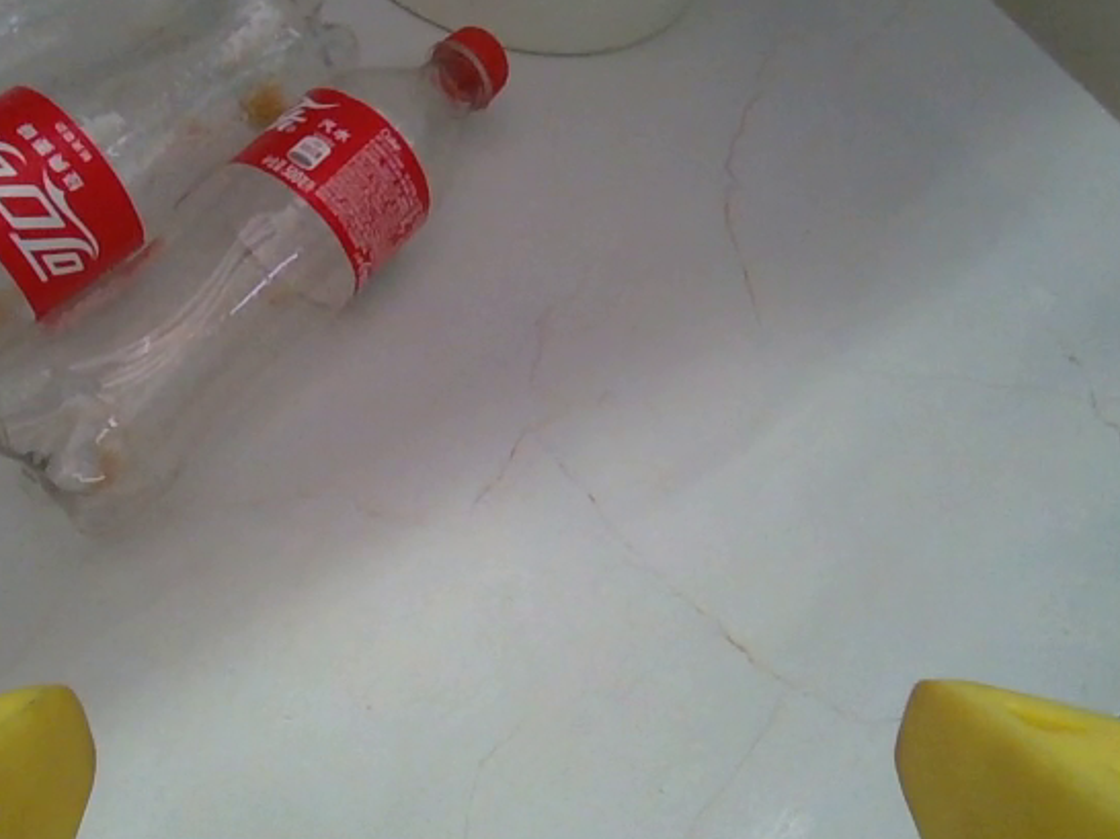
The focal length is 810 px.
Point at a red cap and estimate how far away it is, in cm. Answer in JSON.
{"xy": [474, 46], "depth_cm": 32.3}
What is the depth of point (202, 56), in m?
0.289
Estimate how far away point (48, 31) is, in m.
0.288
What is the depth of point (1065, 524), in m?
0.354
